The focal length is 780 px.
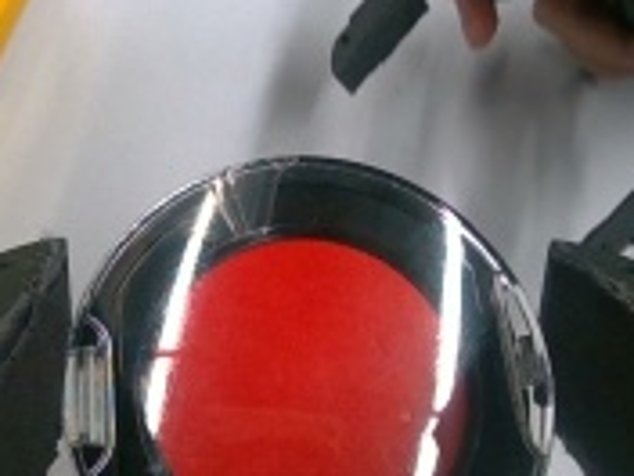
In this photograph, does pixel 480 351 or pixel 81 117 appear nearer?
pixel 480 351

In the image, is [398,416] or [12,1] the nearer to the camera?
[398,416]

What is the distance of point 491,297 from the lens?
0.299ft

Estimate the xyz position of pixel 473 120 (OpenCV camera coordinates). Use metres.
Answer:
(0.062, -0.047, 0.322)

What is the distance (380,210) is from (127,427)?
0.038 meters

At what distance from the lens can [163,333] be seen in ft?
0.280

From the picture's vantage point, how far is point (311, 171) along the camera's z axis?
0.094 meters

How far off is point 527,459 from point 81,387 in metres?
0.048

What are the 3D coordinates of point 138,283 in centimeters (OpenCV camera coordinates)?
(-2.0, 0.5, 8.7)

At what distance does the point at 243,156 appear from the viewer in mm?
296

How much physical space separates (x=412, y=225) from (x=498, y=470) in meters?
0.029

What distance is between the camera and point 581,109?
334 mm

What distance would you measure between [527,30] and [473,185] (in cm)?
8.9

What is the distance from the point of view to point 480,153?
1.032 feet

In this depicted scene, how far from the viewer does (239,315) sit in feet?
0.286

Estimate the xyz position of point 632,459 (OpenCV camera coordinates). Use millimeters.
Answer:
(32, 23, 83)

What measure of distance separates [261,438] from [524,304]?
1.31 inches

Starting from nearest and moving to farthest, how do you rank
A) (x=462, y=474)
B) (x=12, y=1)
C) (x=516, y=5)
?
(x=462, y=474), (x=12, y=1), (x=516, y=5)

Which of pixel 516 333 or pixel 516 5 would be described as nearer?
pixel 516 333

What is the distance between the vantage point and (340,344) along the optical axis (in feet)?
0.287

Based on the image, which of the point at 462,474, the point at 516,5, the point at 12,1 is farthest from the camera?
the point at 516,5

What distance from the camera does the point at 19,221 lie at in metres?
0.267

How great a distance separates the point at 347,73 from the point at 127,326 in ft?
0.640
